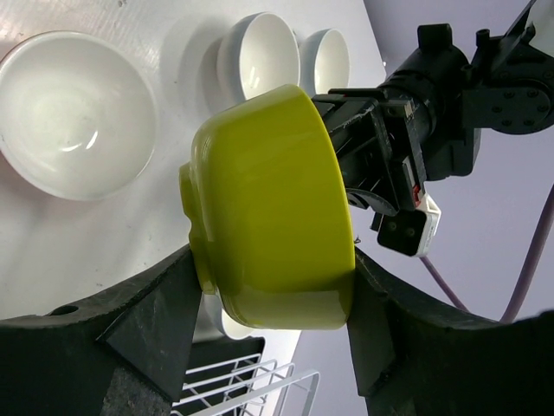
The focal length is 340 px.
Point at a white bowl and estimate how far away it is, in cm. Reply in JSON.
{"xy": [80, 112], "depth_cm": 28.6}
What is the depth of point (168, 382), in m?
0.103
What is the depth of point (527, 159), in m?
0.661
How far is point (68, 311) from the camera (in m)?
0.075
